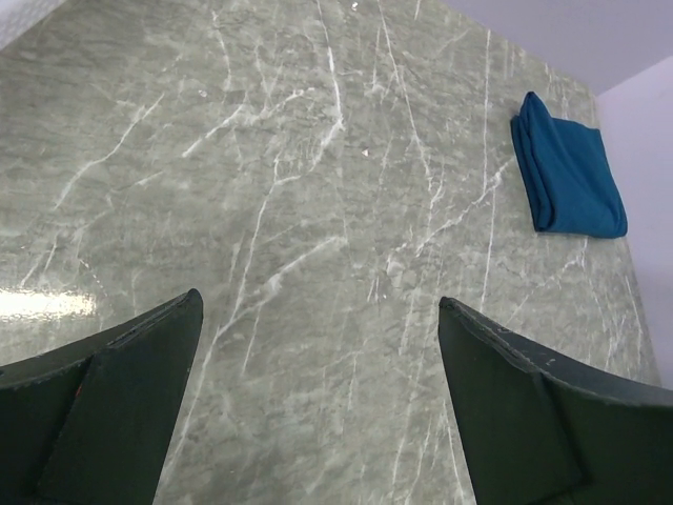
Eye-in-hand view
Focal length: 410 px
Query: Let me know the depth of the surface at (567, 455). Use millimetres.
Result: 66
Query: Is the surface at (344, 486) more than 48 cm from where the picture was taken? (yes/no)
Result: No
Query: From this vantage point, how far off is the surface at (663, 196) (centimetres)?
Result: 73.6
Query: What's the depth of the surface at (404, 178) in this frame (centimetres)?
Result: 47.5
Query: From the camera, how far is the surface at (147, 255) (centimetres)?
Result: 30.8
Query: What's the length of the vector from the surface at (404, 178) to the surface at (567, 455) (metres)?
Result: 0.429
